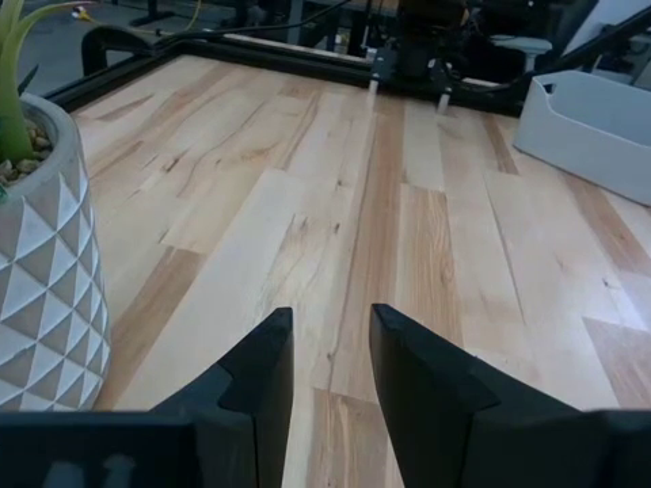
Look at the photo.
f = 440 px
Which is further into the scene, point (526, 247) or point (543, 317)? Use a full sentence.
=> In terms of distance to the camera, between point (526, 247) and point (543, 317) the larger belongs to point (526, 247).
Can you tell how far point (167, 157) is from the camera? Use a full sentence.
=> Point (167, 157) has a depth from the camera of 413 millimetres.
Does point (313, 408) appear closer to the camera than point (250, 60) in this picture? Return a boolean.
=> true
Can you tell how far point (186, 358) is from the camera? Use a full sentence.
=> Point (186, 358) appears at a camera distance of 235 millimetres.
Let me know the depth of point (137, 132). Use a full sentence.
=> Point (137, 132) lies at roughly 446 millimetres from the camera.
